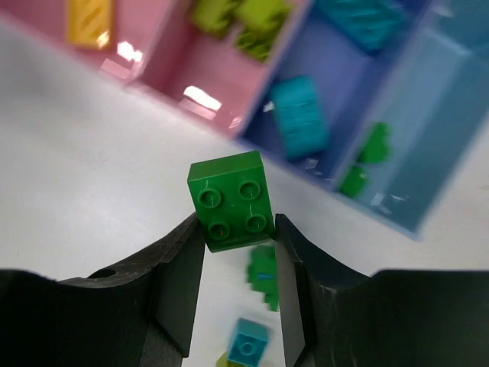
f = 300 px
the dark green lego seen at [228, 187] real width - 32 millimetres
the dark green lego seen at [228, 187] depth from viewpoint - 128 millimetres
